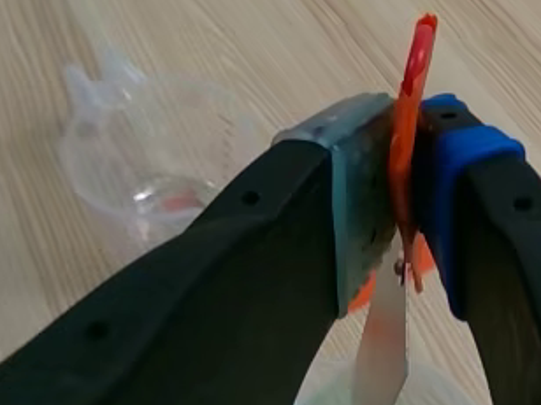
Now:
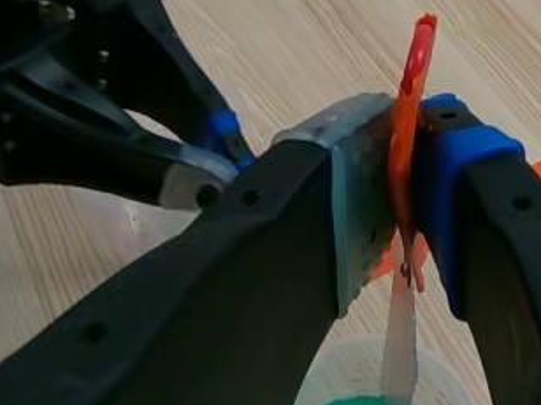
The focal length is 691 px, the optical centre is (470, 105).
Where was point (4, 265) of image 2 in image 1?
[15, 275]
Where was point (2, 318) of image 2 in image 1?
[12, 327]
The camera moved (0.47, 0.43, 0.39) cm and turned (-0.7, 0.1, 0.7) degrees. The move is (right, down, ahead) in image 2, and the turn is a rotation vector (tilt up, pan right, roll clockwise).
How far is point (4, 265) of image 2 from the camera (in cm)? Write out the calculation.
Same point in image 1: (15, 275)
Lens distortion: too large to triangulate
Depth ≈ 37.1 cm
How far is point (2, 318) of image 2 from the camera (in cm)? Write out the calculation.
Same point in image 1: (12, 327)
Lens distortion: too large to triangulate
Depth ≈ 35.4 cm
